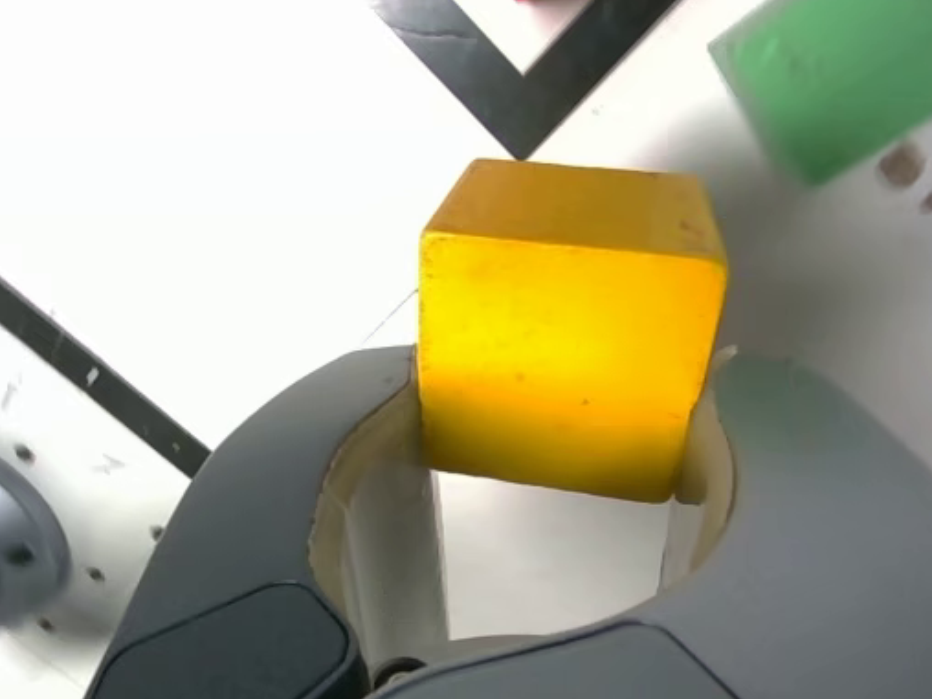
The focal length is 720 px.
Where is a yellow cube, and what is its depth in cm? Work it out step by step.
Position in the image: (567, 331)
Edge pixels: (420, 318), (714, 342)
Apparent size = √((714 - 420)² + (342 - 318)²) = 295 px
Actual size ≈ 3.9 cm
Distance from the camera = focal length · actual size / apparent size = 720 · 3.9 / 295 = 9.5 cm
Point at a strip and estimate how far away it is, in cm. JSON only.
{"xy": [54, 349], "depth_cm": 29.1}
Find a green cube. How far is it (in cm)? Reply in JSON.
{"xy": [848, 66], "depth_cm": 15.9}
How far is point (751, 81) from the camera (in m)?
0.165
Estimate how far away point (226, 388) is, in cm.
28.4
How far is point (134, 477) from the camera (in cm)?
31.6
